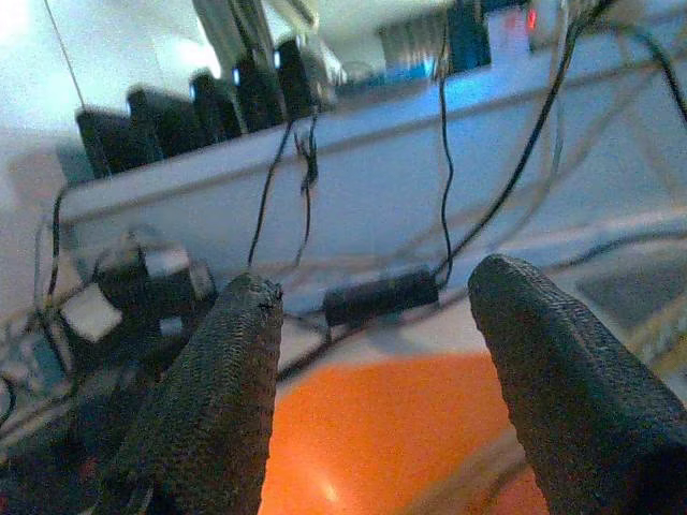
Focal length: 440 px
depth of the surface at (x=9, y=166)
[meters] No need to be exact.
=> About 0.54 meters from the camera.
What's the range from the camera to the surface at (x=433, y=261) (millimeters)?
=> 506 millimeters, roughly.
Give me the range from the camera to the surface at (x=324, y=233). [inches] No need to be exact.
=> It's 21 inches away.
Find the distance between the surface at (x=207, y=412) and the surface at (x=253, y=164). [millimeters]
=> That's roughly 480 millimeters.
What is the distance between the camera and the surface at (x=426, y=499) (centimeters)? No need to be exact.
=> 17 centimeters or so.
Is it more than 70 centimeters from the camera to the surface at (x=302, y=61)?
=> No.
